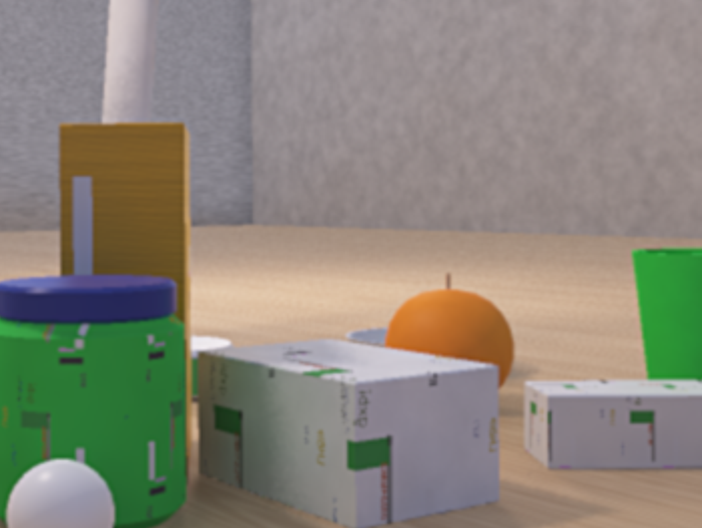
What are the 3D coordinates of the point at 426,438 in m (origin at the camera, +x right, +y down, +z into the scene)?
(0.031, 0.074, 0.522)

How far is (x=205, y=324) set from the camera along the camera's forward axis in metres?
1.257

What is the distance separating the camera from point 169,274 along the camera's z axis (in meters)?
0.559

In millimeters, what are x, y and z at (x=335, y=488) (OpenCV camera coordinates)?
(-7, 94, 508)

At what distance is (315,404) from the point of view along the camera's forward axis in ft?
1.694

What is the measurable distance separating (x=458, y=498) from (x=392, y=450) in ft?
0.150

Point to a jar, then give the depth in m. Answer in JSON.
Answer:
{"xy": [89, 390], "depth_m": 0.470}

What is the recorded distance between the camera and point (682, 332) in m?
0.731

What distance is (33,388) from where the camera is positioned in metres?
0.471

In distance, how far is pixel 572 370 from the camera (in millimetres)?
956

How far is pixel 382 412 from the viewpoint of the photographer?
50.6 cm

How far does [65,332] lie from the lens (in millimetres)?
470
